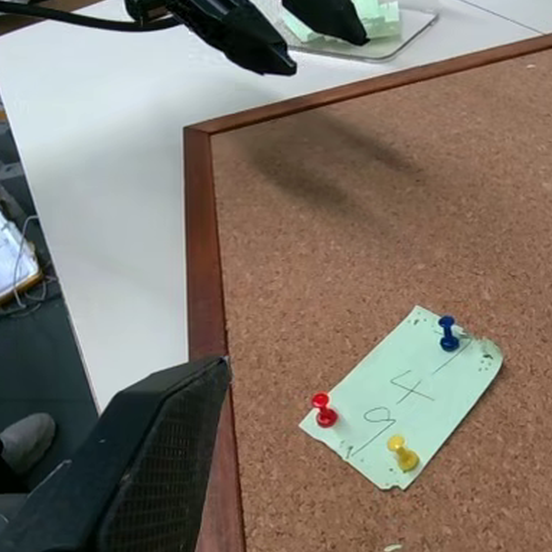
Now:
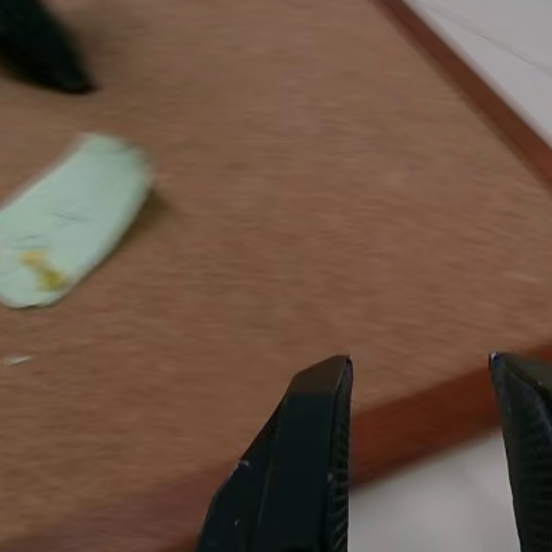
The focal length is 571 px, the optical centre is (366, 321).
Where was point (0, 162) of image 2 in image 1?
[335, 324]
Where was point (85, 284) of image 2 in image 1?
[436, 464]
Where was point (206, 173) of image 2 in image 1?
[527, 336]
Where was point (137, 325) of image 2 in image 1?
[494, 515]
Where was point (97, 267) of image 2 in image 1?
[443, 444]
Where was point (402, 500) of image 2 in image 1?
out of view
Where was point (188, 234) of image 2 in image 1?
[523, 408]
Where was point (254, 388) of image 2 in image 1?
out of view
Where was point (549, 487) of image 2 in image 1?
on the gripper
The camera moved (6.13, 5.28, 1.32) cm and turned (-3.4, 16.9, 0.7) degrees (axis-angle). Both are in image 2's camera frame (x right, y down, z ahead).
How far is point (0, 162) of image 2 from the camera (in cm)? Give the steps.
Same point in image 1: (335, 324)
Lens distortion: too large to triangulate
Depth ≈ 23.1 cm
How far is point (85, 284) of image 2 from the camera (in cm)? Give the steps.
Same point in image 1: (436, 464)
Lens distortion: small
Without the rotation = (436, 464) rotated by (3.4, -16.9, -0.7) degrees = (268, 429)
Parallax in x = 268 - 85 = 183 px
Pixels from centre = 268 - 366 = -98 px
Depth = (focal length × move right - pixels from centre × move ahead) / parallax = (571 × 6.13 - (-98) × 1.32) / 183 = (3500.23 - (-129.36)) / 183 = 3629.59 / 183 = 19.8 cm
